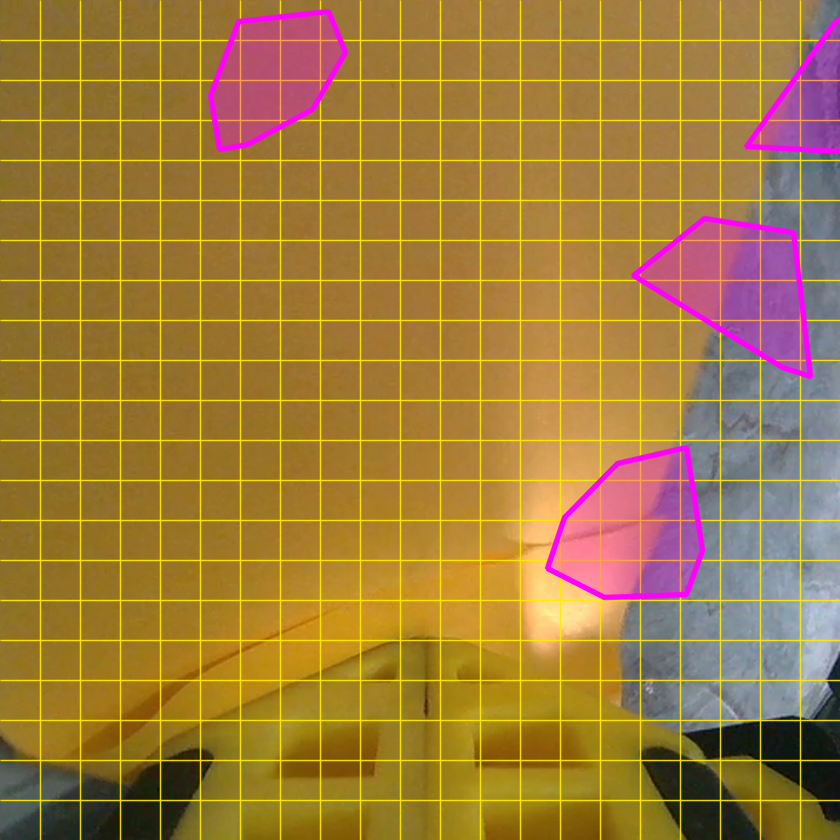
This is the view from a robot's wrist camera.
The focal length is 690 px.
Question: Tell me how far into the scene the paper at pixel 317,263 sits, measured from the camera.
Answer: The range from the camera to the paper at pixel 317,263 is 65 mm.

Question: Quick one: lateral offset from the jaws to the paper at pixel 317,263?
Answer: The arm's lateral step to align the jaws with the paper at pixel 317,263 is 10 mm left.

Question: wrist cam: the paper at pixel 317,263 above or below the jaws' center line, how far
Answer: The end-effector-frame vertical offset from the gripper line to the paper at pixel 317,263 comes out to 57 mm up.

